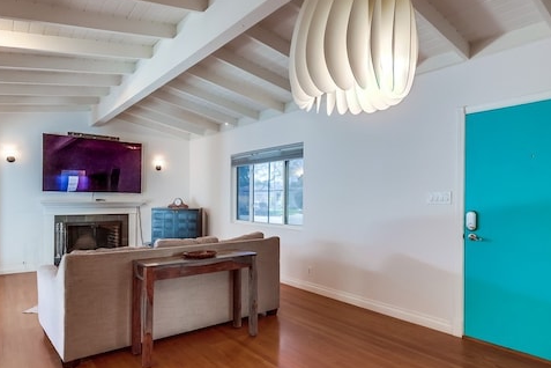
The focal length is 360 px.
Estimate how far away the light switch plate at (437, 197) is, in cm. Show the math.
Edges: (426, 198), (451, 198)
Real span ≈ 23.4 cm
Span in the image = 451 − 426 = 25 px
Depth = focal length × real span / span in the image = 360 × 23.4 / 25 = 337.0 cm
